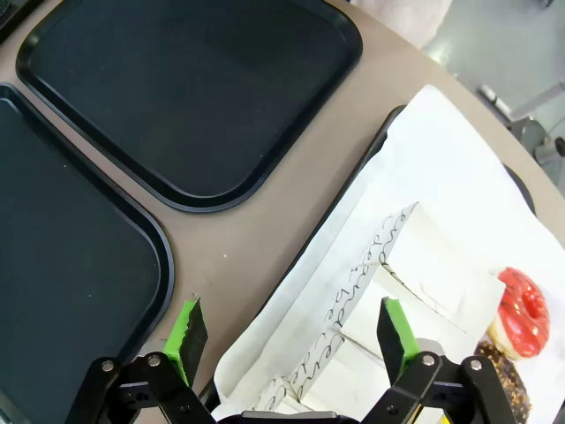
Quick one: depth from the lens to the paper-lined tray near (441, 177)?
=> 25.9 cm.
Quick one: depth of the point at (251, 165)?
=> 26.0 cm.
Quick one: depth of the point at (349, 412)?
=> 18.3 cm.
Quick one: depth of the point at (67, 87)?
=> 25.4 cm.
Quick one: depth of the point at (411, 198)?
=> 25.5 cm.
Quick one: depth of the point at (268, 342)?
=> 20.9 cm.
